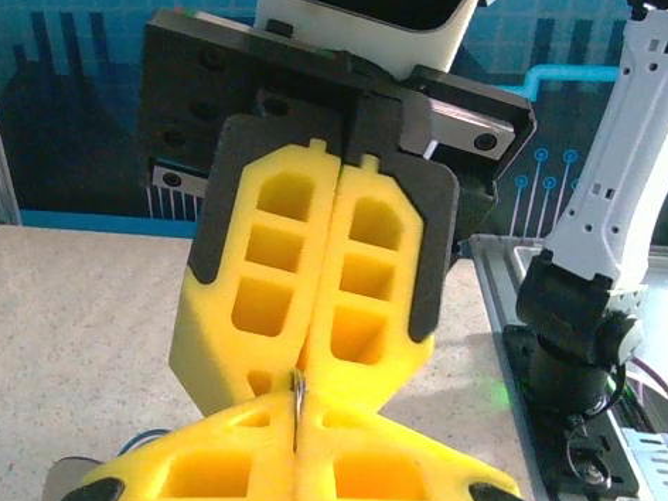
<question>how far away is the point at (568, 154) from the camera in this shot
(Unit: meters) Number only.</question>
<answer>0.737</answer>
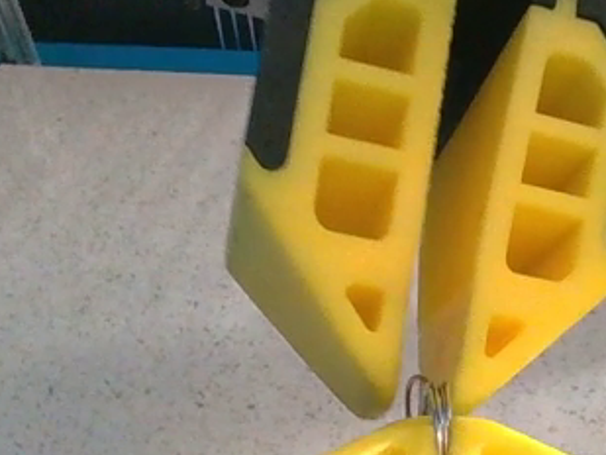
<question>how far away is the point at (450, 426) from the camera in this shot
(Unit: meters) Number only.</question>
<answer>0.087</answer>
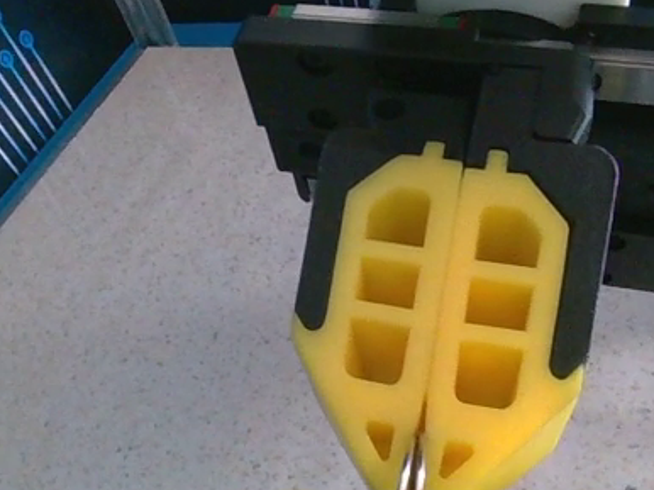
<question>how far away is the point at (315, 331) from the camera in this shot
(Unit: meters) Number only.</question>
<answer>0.113</answer>
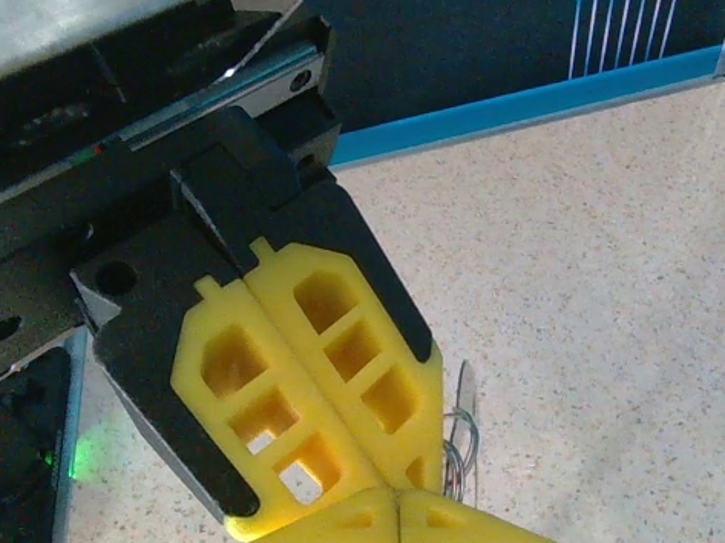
<question>how far away is the point at (98, 483) from the camera in this shot
(Unit: meters) Number only.</question>
<answer>0.407</answer>
